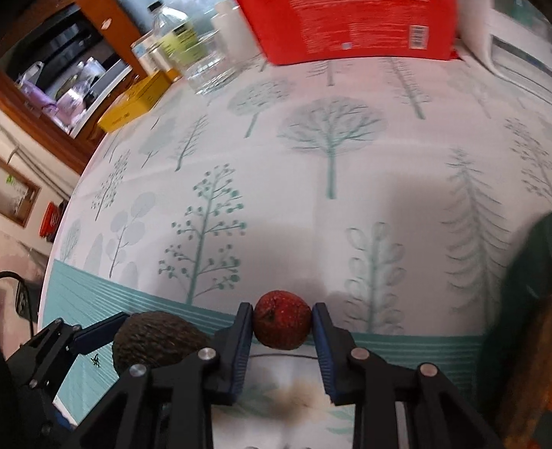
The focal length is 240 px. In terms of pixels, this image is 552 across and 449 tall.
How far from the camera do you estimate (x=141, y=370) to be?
0.199ft

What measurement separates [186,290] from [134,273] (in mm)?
74

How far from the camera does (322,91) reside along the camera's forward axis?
0.22 metres

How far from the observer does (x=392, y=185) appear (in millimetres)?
150

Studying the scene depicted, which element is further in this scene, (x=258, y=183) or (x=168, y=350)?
(x=258, y=183)

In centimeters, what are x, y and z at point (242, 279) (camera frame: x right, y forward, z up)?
(-2.3, 15.5, -3.7)

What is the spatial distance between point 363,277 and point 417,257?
3.8 centimetres

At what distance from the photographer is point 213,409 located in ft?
0.39

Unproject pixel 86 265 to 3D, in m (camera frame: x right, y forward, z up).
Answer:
(-0.259, 0.237, -0.047)

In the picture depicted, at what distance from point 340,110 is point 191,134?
0.18m

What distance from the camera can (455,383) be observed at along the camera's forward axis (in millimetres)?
81

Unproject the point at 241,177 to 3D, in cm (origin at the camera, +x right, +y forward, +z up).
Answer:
(-3.0, 19.8, 4.1)

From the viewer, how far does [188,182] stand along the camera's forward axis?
8.68 inches

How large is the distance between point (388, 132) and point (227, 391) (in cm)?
20.6

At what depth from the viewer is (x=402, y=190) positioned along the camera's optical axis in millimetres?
146

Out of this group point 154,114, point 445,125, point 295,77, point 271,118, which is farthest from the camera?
point 154,114

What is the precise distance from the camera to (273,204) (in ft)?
0.57

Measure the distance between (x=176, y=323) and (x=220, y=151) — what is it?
167 millimetres

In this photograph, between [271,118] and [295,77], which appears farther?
[295,77]

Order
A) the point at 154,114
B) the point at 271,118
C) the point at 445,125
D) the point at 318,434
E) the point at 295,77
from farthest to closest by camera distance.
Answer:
1. the point at 154,114
2. the point at 295,77
3. the point at 271,118
4. the point at 445,125
5. the point at 318,434

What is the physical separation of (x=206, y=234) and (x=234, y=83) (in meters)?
0.24

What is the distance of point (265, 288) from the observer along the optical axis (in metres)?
0.15

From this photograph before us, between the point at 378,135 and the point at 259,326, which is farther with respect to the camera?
the point at 378,135
